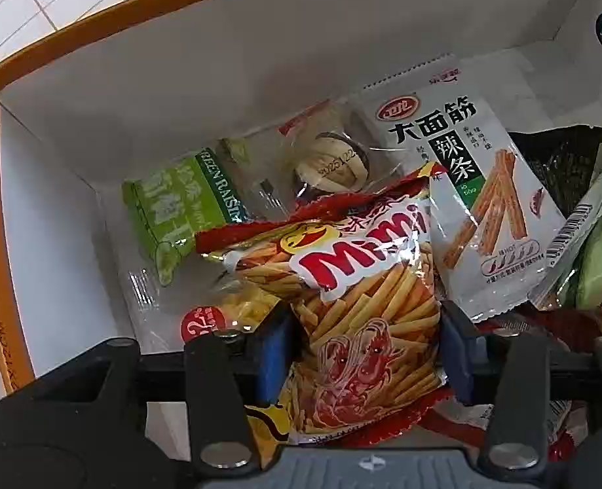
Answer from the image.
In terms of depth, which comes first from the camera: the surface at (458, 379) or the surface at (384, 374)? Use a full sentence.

The nearer to the camera, of the surface at (458, 379) and the surface at (384, 374), is the surface at (458, 379).

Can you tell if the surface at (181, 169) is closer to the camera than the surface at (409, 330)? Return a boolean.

false

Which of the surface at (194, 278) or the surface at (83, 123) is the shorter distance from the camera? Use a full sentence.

Of the surface at (194, 278) and the surface at (83, 123), the camera is closer to the surface at (83, 123).

